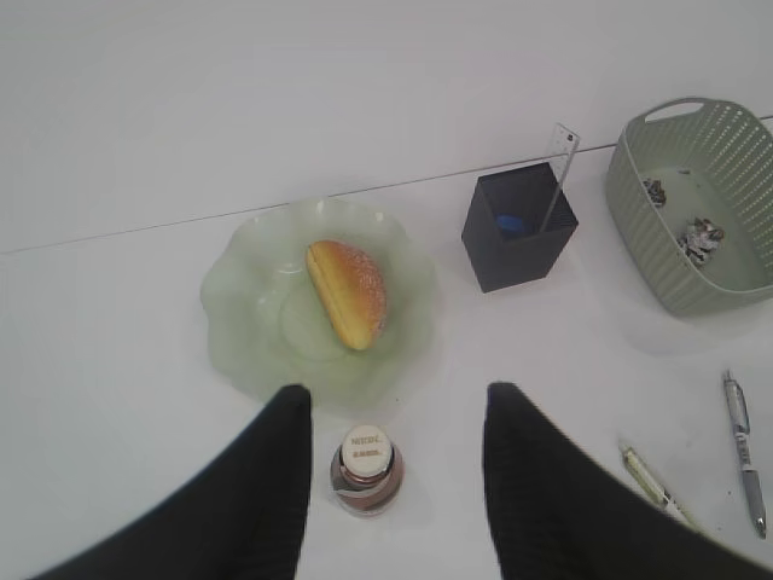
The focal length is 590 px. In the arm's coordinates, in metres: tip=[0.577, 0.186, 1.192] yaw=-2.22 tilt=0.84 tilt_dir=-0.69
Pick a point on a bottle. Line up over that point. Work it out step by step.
Bottle: pixel (366, 465)
Going straight down, the gripper lands at: (371, 538)
Gap right in the picture ≈ -0.005 m
Gap up in the picture ≈ 0.034 m
Picture right, in the arm's axes = (cos(yaw), sin(yaw)) = (cos(-2.22), sin(-2.22)) = (-0.605, -0.797)
Picture up, in the arm's axes = (-sin(yaw), cos(yaw)) = (0.797, -0.605)
Move = gap right · picture right + gap up · picture up = -0.005 · (-0.605, -0.797) + 0.034 · (0.797, -0.605) = (0.030, -0.017) m
Goal = tip + move = (0.577, 0.186) + (0.030, -0.017) = (0.607, 0.169) m
Length of the move = √(0.030² + (-0.017)²) = 0.034 m
Lined up before the move (within 0.02 m)? 0.034 ≥ 0.02, so no
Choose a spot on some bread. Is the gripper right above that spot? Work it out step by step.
Bread: pixel (347, 278)
Going straight down, the gripper lands at: (371, 538)
Gap right in the picture ≈ -0.027 m
Gap up in the picture ≈ 0.212 m
Picture right, in the arm's axes = (cos(yaw), sin(yaw)) = (cos(-2.22), sin(-2.22)) = (-0.605, -0.797)
Picture up, in the arm's axes = (-sin(yaw), cos(yaw)) = (0.797, -0.605)
Move = gap right · picture right + gap up · picture up = -0.027 · (-0.605, -0.797) + 0.212 · (0.797, -0.605) = (0.185, -0.107) m
Goal = tip + move = (0.577, 0.186) + (0.185, -0.107) = (0.762, 0.079) m
Length of the move = √(0.185² + (-0.107)²) = 0.214 m
Lined up (within 0.02 m)? 0.214 ≥ 0.02, so no
